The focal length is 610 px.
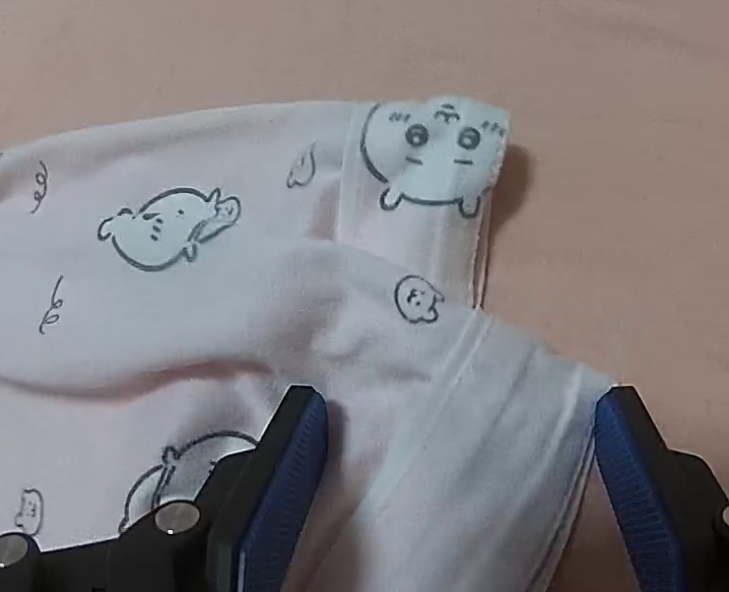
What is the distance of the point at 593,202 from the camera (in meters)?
0.155

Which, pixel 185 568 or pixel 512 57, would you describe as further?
pixel 512 57

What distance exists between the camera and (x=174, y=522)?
0.081 metres

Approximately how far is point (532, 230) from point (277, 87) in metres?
0.096

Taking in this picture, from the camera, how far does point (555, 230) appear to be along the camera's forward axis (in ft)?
0.510

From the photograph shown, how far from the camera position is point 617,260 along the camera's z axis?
148 mm

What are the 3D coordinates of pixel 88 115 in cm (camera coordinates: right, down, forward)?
(-11.0, -6.6, 21.3)

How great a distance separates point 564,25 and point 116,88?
167 millimetres

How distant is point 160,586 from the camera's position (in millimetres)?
68

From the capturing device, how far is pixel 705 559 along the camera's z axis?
65mm

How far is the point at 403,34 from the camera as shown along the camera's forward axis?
189mm

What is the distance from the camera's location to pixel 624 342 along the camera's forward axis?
141 mm

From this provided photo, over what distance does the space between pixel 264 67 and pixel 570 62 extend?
102 mm

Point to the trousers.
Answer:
(123, 303)

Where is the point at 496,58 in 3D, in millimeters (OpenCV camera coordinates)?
(40, -74, 178)
